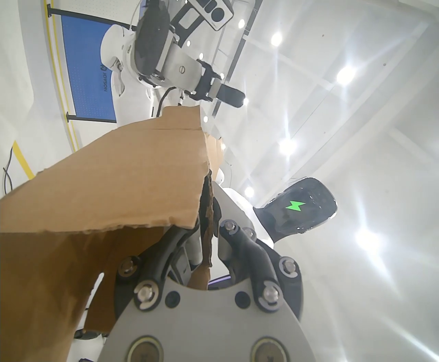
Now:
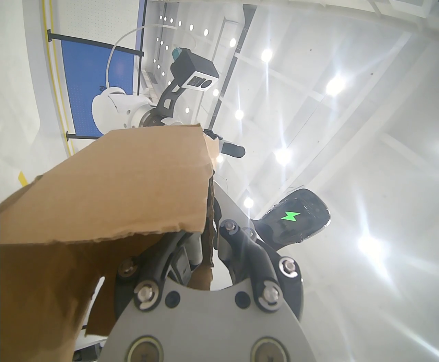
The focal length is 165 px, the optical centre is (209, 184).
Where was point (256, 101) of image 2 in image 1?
[262, 88]
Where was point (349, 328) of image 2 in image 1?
[341, 318]
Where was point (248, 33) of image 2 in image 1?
[258, 14]
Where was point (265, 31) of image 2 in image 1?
[276, 12]
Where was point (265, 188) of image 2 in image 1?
[267, 178]
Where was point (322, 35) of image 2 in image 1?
[336, 20]
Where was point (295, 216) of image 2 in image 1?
[299, 206]
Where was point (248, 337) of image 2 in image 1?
on the gripper
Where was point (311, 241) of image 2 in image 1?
[309, 233]
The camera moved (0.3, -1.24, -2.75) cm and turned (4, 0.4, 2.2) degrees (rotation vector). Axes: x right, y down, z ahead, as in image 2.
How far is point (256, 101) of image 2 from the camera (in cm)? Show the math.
Same point in image 1: (262, 88)
Lens distortion: small
With the camera's turn undone = (262, 88) rotated by (-4, -0.4, -2.2) degrees = (255, 101)
Parallax in x = 255 − 256 = -1 px, too small to triangulate
Depth by eye ≈ 453.1 cm
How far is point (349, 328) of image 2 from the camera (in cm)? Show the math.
Same point in image 1: (341, 318)
Lens distortion: too large to triangulate
Depth by eye ≈ 286.0 cm
